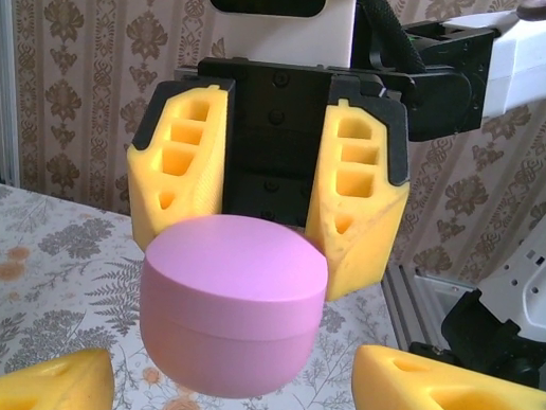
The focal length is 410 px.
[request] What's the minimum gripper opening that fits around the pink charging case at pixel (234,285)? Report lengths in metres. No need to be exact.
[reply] Close to 0.04 metres.
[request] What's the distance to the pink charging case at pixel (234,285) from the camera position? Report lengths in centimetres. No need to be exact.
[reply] 8 centimetres or so.
